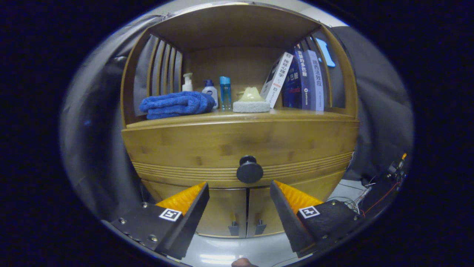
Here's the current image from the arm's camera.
What's the minimum gripper opening that fits around the round knob?
0.036 metres or so.

The blue towel — depth?
Approximately 0.229 metres.

For my depth test, please say which of the table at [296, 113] and the round knob is the farther object.
The table, I'd say.

